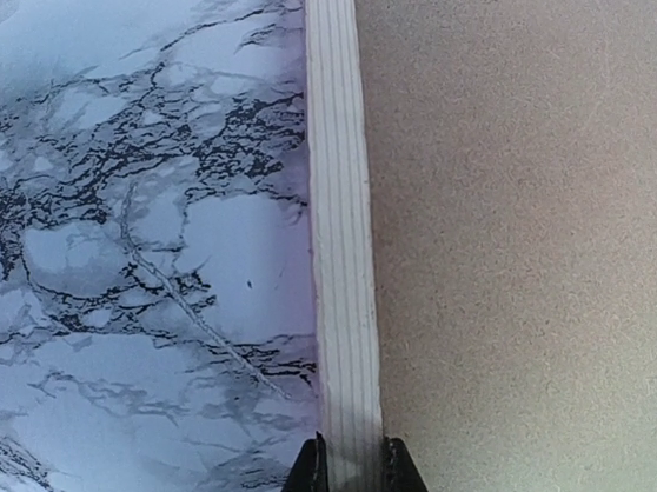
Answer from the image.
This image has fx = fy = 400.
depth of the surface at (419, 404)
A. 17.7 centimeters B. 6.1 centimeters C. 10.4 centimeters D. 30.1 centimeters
C
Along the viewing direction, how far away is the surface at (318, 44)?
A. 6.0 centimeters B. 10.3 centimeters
B
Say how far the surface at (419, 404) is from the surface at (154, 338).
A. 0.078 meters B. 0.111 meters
A
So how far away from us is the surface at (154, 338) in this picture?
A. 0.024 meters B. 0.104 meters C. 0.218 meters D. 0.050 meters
B
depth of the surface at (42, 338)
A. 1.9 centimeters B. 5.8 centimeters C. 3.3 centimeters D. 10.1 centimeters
D
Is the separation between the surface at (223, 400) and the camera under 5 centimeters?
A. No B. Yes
A
